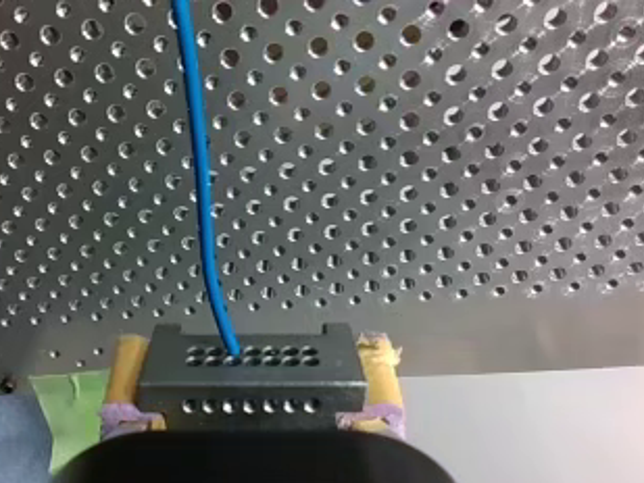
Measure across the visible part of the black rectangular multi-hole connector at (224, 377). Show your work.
Actual span ~ 3.9 cm
Endpoints: (140, 377), (363, 377)
Span in pixels = 363 - 140 = 223 px
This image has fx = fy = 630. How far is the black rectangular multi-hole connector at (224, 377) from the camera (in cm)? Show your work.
Depth = focal length * actual span / span in pixels = 630 * 3.9 / 223 = 11.0 cm
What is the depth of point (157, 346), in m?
0.12
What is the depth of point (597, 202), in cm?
31.8
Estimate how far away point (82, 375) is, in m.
0.42
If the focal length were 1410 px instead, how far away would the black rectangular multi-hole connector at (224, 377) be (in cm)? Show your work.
Depth = focal length * actual span / span in pixels = 1410 * 3.9 / 223 = 24.7 cm
